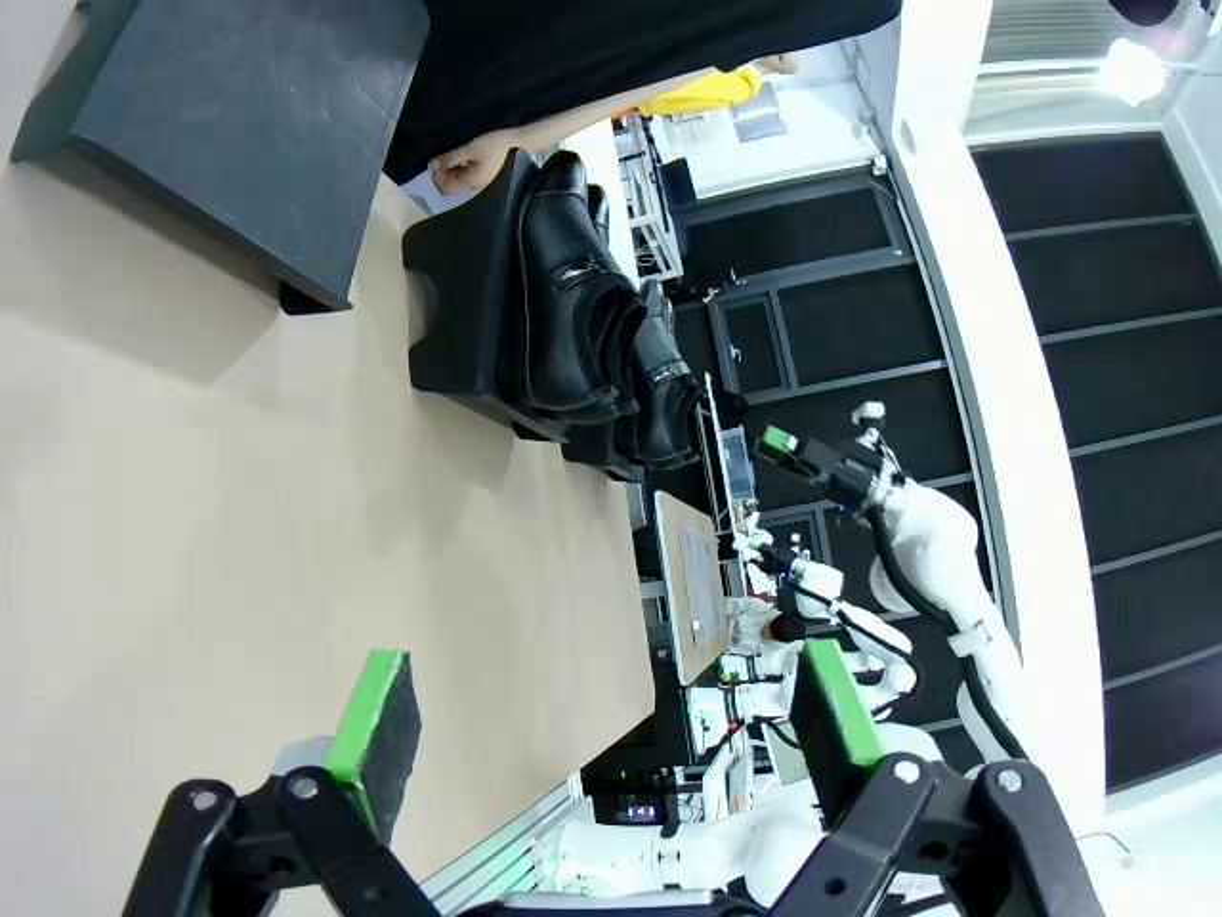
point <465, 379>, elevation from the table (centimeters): 5.2
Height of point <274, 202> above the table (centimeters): 7.1
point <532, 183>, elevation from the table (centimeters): 11.7
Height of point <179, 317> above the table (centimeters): 0.0
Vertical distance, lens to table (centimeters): 29.2
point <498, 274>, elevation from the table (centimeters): 8.7
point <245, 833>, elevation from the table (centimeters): 19.7
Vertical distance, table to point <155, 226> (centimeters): 0.0
